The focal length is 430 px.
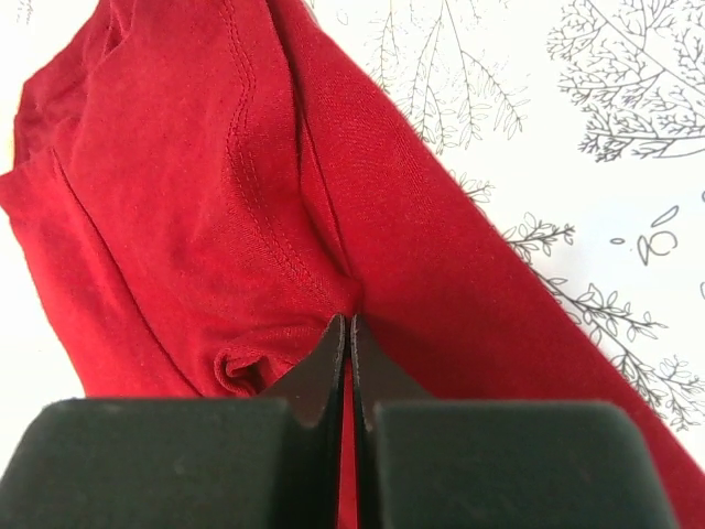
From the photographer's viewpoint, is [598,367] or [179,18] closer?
[598,367]

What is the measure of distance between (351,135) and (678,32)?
0.092 metres

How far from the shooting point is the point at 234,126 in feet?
0.514

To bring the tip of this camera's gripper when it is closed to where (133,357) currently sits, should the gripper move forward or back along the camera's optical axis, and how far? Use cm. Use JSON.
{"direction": "forward", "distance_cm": 4.5}

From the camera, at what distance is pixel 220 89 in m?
0.174

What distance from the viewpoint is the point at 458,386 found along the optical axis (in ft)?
0.420

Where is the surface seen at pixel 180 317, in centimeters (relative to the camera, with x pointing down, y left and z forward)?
(2.1, 7.4, 18.5)

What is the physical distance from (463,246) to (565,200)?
3.1cm

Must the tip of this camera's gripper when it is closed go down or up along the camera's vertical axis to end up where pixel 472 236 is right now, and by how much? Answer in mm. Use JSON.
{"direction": "up", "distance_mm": 29}

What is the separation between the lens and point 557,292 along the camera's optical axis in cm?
12.1

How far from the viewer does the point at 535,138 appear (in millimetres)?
124

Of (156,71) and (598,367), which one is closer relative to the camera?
(598,367)

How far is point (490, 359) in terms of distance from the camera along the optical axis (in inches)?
4.87

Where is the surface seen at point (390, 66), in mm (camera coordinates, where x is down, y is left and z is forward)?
(-70, -13, 149)

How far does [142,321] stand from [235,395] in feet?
0.212

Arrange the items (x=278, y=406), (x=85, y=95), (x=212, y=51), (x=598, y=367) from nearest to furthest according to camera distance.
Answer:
1. (x=278, y=406)
2. (x=598, y=367)
3. (x=212, y=51)
4. (x=85, y=95)

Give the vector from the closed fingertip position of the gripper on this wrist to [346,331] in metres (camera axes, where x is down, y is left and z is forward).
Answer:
(-0.001, 0.001, -0.020)

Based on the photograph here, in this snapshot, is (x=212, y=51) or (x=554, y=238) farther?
(x=212, y=51)

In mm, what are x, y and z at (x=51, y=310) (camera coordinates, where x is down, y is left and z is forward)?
(22, 161, 229)

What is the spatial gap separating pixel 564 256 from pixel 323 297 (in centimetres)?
7.4

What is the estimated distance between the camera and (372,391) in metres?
0.083

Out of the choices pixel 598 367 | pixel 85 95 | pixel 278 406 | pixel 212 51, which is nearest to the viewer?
pixel 278 406

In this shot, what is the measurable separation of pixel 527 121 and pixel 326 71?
7.2 cm

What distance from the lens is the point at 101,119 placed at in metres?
0.217

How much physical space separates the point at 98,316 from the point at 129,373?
0.036 m

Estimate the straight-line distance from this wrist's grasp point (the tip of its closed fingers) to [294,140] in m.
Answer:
0.068

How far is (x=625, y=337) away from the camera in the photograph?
112 mm
